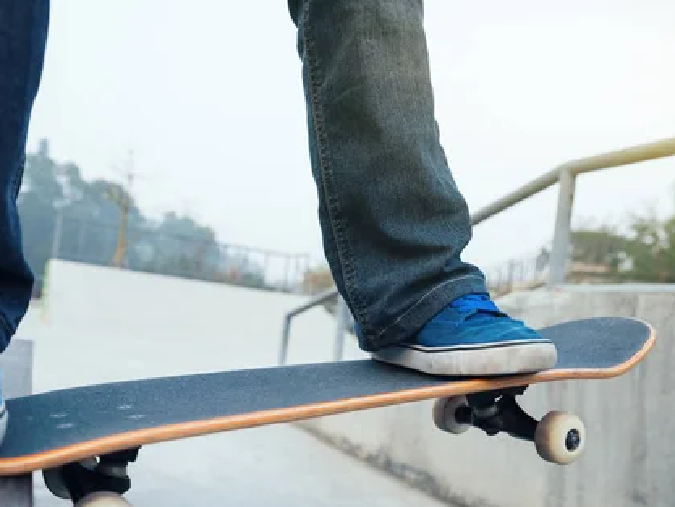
| farther object (the skateboard | the skateboard truck at x=512, y=421) | The skateboard truck. |
| the rubber shoe sole at x=473, y=358 distance to camera | 68.8 cm. |
